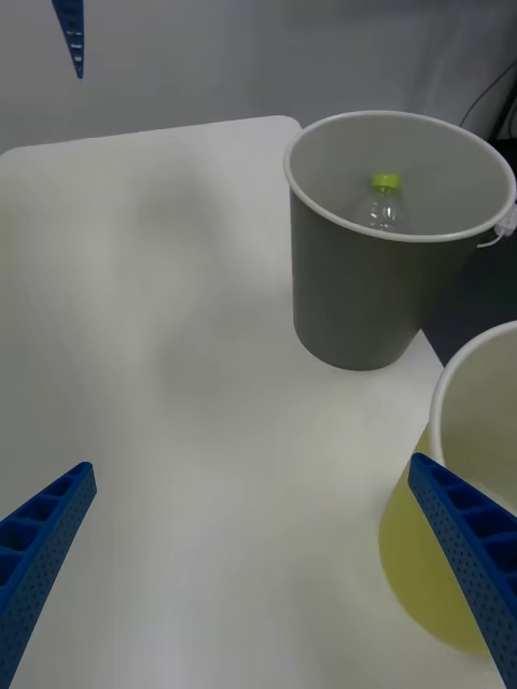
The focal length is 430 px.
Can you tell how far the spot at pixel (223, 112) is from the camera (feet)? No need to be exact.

6

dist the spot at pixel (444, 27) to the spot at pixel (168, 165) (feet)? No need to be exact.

5

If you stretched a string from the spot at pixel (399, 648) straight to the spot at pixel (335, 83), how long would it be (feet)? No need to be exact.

6

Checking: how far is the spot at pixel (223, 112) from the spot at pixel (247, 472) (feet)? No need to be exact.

5

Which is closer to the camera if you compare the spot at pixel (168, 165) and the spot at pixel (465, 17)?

spot at pixel (168, 165)

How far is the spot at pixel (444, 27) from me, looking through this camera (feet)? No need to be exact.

5

